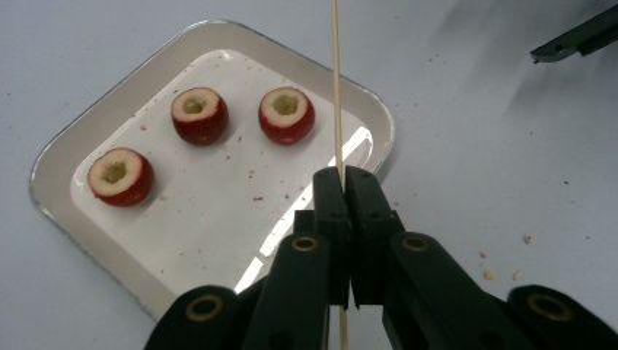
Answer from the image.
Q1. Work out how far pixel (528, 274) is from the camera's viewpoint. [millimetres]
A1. Approx. 151 millimetres.

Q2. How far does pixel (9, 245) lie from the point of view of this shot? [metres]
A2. Approx. 0.164 metres.

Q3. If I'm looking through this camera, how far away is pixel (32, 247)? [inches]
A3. Approx. 6.4 inches.

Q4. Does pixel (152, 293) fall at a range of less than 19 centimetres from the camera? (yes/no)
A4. Yes.

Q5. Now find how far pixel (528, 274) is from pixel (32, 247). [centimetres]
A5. Approx. 24.9 centimetres.

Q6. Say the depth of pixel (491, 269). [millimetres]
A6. Approx. 152 millimetres.

